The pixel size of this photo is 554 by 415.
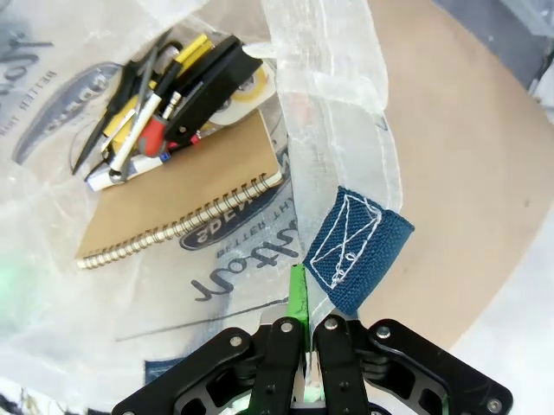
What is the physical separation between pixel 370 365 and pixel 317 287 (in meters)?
0.04

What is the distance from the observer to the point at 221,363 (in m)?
0.08

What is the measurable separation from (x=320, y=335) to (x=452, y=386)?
0.04 metres

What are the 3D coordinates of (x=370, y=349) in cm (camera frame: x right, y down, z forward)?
(2.9, 3.9, 8.4)

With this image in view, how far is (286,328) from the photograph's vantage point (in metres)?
0.09

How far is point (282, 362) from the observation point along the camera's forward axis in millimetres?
81

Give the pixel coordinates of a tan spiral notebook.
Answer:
[183,199]

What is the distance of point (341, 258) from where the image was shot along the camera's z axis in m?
0.11

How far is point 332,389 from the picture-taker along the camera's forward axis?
0.07 m

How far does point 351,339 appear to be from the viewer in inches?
3.43

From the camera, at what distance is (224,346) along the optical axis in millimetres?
88

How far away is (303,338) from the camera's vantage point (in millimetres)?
91

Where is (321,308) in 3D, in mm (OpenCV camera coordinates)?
(17, 32, 106)
